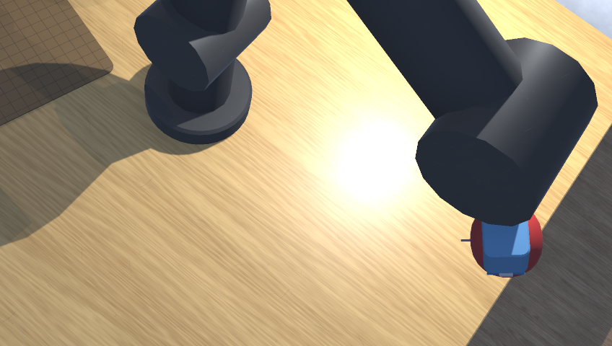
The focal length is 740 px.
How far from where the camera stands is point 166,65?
85.8cm

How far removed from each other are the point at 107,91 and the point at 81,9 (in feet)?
0.46

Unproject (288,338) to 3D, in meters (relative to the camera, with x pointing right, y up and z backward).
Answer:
(-0.021, -0.201, -0.894)

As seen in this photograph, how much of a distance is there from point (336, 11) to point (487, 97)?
22.90 inches

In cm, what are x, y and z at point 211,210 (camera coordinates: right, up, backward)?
(-12.1, -4.8, -94.8)

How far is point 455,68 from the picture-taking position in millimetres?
572

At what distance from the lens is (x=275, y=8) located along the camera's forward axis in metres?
1.10

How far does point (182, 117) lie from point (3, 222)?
253 millimetres

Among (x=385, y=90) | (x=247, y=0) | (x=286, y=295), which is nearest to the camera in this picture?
(x=247, y=0)

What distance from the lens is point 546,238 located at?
174.3cm

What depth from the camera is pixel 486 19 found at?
1.923 feet

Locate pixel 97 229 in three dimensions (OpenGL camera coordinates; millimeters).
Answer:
(-258, -70, -911)

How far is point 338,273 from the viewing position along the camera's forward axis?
0.94m

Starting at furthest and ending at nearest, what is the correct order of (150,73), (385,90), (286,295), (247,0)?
(385,90) → (150,73) → (286,295) → (247,0)

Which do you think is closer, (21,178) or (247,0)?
(247,0)

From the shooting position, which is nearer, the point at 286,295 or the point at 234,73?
the point at 286,295

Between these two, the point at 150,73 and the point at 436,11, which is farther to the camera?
the point at 150,73

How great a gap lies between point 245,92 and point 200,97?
81 millimetres

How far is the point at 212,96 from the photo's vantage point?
0.93m

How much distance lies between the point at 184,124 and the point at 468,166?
46.8cm

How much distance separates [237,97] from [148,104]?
116mm

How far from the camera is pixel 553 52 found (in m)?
0.60

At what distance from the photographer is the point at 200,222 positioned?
938 millimetres
